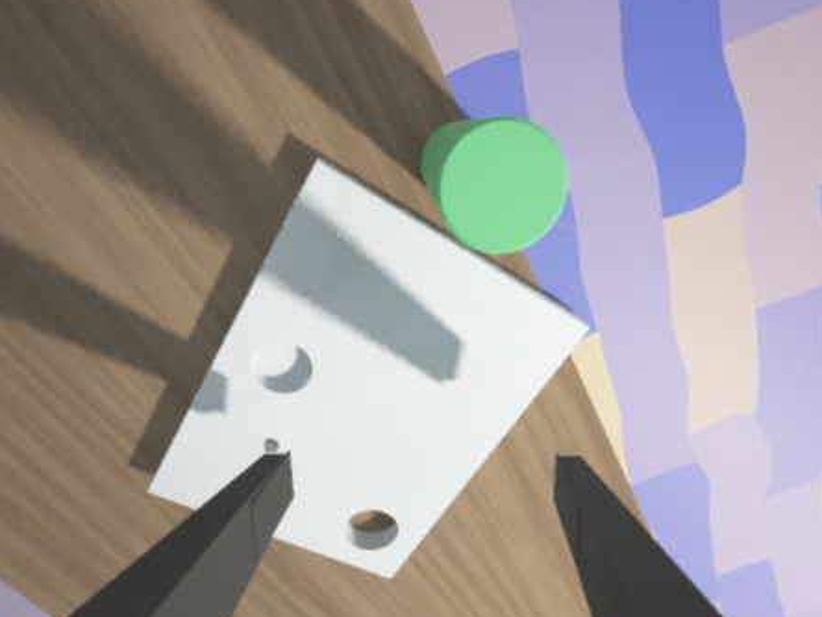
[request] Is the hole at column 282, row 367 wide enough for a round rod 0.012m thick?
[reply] Yes
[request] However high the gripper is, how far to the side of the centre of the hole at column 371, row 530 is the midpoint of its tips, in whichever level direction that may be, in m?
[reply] 0.055
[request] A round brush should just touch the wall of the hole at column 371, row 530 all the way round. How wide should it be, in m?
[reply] 0.022
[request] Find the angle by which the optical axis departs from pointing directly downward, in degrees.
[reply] 22
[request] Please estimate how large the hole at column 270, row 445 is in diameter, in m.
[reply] 0.006
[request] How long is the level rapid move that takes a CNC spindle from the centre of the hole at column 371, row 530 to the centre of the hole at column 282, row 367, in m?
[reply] 0.081
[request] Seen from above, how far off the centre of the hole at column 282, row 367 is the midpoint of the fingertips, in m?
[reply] 0.053
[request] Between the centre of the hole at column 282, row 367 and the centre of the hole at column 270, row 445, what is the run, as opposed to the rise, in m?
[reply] 0.033
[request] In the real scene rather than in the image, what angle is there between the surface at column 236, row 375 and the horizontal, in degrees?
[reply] 0
